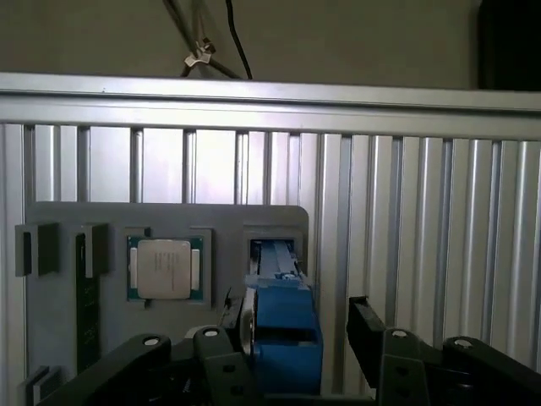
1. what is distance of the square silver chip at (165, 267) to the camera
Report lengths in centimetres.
23 centimetres
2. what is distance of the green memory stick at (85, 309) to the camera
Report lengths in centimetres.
23 centimetres
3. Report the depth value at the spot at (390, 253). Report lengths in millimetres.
264 millimetres
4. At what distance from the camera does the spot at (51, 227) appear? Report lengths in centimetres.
23 centimetres
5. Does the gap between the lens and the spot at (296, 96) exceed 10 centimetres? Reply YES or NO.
YES
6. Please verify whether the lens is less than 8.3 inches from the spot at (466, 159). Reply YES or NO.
NO
